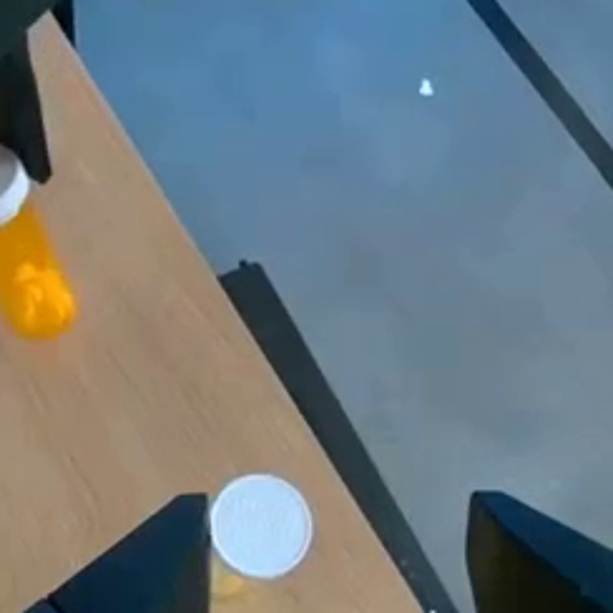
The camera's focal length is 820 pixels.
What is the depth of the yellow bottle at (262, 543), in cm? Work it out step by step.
Real size: about 2.7 cm
Endpoints: (256, 473), (266, 581)
Size in pixels = sqrt((266 - 256)^2 + (581 - 473)^2) = 108 px
Depth = focal length * real size / size in pixels = 820 * 2.7 / 108 = 20.5 cm
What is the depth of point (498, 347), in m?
1.53
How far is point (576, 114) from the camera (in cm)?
180.6
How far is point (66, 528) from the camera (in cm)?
25.4
